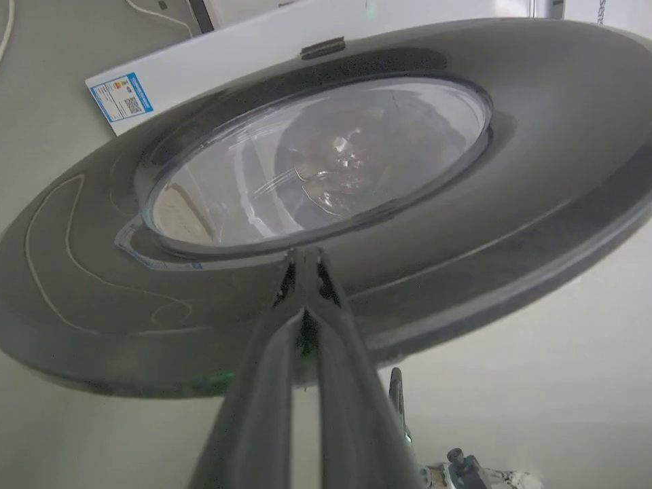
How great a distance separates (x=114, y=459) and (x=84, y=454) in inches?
2.85

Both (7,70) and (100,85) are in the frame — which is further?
(100,85)

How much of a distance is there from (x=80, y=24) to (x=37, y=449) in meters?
0.730

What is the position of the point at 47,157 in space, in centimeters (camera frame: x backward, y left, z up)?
(-50.8, 45.7, 14.2)

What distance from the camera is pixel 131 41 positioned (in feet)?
2.201

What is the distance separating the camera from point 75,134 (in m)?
0.552

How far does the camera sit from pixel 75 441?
53.3 centimetres

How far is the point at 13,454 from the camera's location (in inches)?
17.47

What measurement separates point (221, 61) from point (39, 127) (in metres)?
0.315

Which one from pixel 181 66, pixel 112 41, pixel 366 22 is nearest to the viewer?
pixel 366 22

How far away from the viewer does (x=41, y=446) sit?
1.575 ft

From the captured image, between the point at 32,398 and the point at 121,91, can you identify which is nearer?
the point at 32,398

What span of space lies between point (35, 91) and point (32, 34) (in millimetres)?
93

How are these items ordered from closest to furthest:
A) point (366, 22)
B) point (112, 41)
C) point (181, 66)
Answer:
point (366, 22) → point (181, 66) → point (112, 41)

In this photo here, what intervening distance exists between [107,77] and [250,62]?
0.289 m

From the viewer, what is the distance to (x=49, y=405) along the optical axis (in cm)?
49.7

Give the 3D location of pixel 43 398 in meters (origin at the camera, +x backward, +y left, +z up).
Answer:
(-0.490, 0.443, -0.243)

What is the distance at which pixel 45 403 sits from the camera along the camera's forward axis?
49.2cm

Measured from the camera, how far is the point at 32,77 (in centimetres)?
48.5

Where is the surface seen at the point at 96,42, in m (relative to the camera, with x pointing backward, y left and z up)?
(-0.592, 0.443, 0.390)

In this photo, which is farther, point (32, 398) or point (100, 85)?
point (100, 85)

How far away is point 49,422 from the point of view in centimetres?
49.4

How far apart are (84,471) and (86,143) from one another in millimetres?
580
